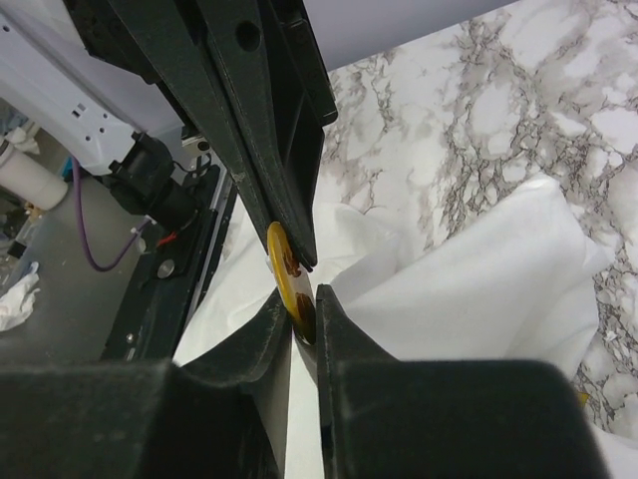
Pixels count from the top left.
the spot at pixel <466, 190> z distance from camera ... 16 inches
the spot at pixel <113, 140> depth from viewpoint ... 18 inches
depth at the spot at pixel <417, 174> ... 17 inches
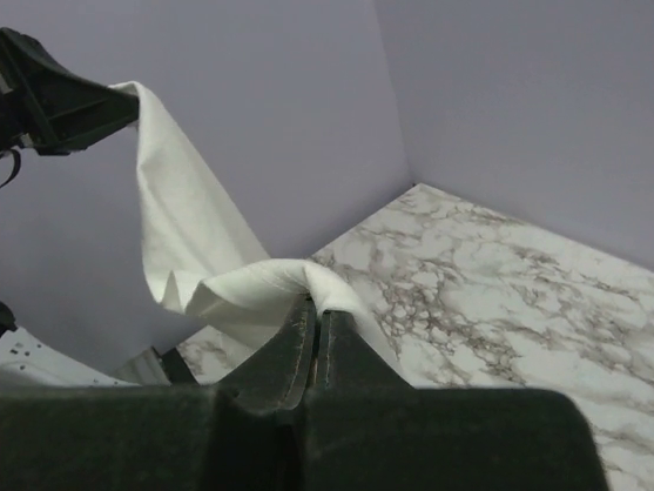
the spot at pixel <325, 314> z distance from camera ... 5 inches
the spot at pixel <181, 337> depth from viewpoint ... 39 inches
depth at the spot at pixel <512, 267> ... 34 inches
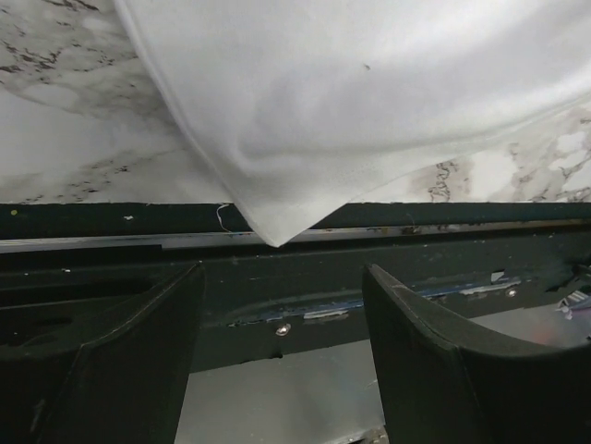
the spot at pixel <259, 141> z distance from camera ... 5 inches
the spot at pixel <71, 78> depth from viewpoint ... 4 inches
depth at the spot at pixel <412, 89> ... 6 inches
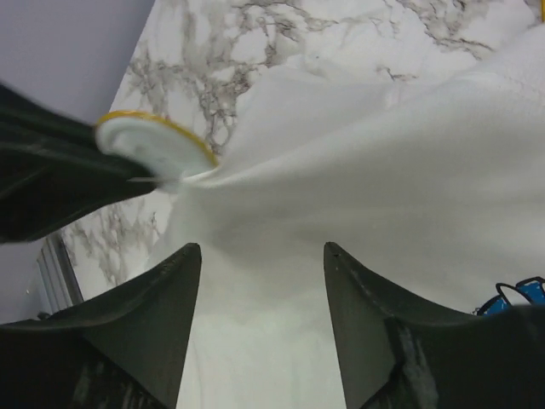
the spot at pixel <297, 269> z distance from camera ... 11 inches
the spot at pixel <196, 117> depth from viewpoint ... 16 inches
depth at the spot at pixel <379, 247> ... 9 inches
